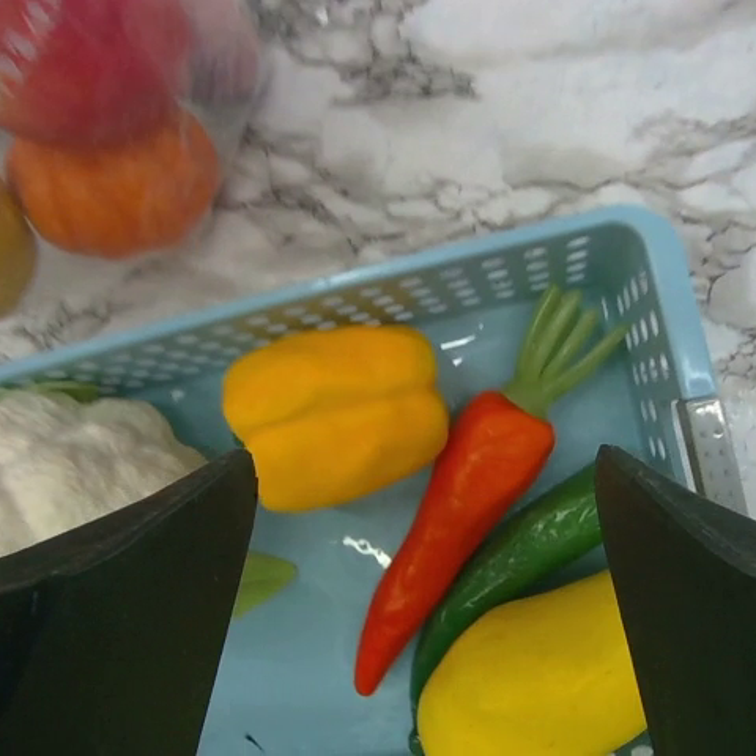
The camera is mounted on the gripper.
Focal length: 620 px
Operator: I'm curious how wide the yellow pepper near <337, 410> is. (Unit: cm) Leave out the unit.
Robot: 7.5
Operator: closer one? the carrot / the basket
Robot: carrot
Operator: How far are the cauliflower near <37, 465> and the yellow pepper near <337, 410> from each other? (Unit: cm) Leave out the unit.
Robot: 10.4
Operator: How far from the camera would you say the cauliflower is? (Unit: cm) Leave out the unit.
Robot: 21.0
